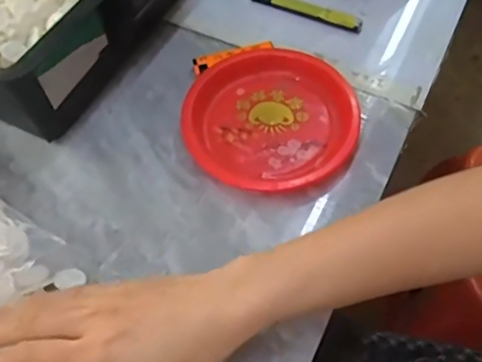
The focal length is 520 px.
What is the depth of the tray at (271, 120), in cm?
46.3
